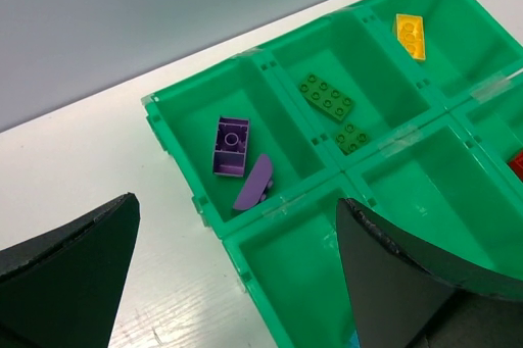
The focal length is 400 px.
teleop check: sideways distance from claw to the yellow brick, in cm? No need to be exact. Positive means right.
+19
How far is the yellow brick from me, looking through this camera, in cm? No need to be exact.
48
